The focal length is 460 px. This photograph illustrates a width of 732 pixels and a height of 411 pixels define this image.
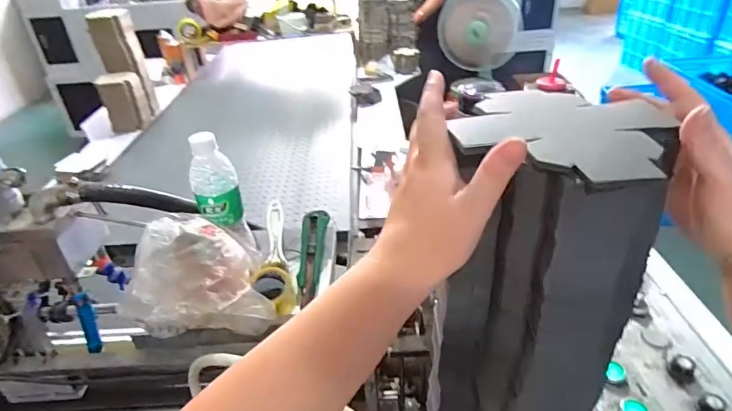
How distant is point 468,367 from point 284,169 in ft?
3.50

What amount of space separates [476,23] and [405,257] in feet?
6.84

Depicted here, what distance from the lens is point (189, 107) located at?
5.327ft

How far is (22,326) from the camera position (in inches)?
23.11

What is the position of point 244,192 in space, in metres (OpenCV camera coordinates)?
(-0.332, -0.035, 1.263)

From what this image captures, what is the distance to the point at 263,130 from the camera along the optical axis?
1.57m

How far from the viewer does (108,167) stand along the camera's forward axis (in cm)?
139.6

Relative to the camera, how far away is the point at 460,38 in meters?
2.17

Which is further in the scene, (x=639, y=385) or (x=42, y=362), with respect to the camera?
(x=42, y=362)

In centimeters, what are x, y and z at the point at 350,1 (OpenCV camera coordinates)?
(-7.2, -94.9, 214.3)

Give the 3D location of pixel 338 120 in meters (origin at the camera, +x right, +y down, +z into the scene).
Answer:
(-0.095, -0.298, 1.609)

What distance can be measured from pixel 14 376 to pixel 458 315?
1.913ft

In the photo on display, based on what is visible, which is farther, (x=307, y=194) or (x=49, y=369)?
(x=307, y=194)

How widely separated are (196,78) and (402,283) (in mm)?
2101

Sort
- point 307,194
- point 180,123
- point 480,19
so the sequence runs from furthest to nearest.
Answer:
point 480,19 > point 180,123 > point 307,194

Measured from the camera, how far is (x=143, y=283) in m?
0.51

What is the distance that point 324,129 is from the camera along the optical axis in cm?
157.0

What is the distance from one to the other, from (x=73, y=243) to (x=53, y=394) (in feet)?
0.72

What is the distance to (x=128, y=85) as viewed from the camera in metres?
1.54

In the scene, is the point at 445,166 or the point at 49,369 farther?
the point at 49,369

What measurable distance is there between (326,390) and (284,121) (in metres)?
1.41

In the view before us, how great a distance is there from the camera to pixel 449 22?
2.15 metres

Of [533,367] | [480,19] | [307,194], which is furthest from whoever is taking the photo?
[480,19]
